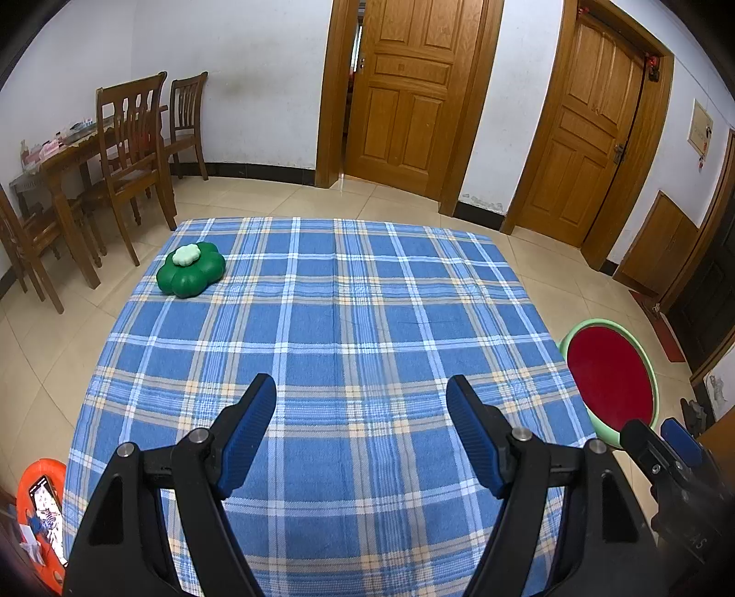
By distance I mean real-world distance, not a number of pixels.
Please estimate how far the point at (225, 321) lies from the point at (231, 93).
2069 millimetres.
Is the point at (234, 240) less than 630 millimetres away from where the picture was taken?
Yes.
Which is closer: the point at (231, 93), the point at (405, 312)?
The point at (405, 312).
